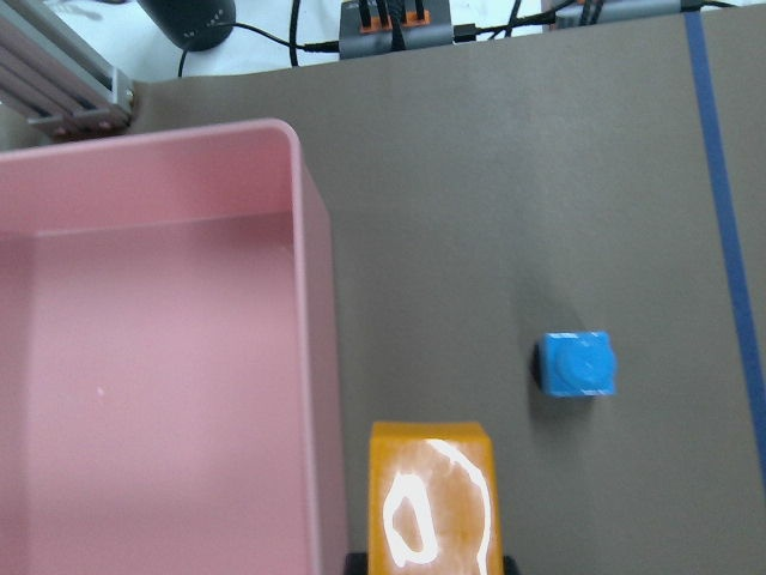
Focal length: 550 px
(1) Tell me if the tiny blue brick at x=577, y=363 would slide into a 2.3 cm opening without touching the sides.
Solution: No.
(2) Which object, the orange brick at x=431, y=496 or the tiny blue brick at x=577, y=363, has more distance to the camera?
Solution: I'd go with the tiny blue brick.
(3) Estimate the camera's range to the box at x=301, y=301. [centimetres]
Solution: That's 24.2 cm.
